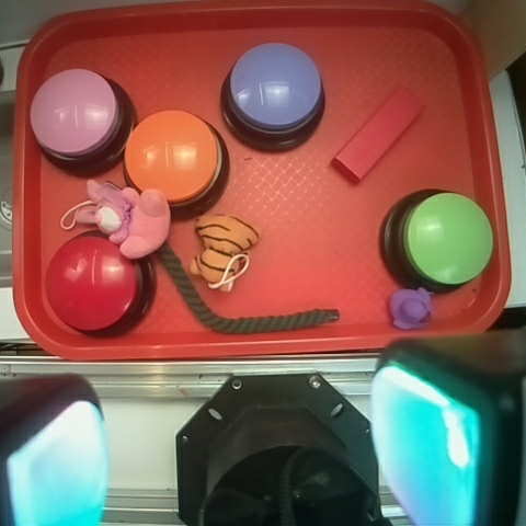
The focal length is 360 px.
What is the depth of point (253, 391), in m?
0.29
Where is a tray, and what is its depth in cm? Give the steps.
Location: (170, 54)
Opposite edges: (13, 189), (498, 166)
Apparent size = √((498 − 13)² + (189 − 166)²) = 486 px
True size ≈ 41.9 cm
Depth = focal length × true size / apparent size = 360 × 41.9 / 486 = 31.0 cm
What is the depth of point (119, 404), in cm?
30.5
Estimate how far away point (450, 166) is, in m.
0.31
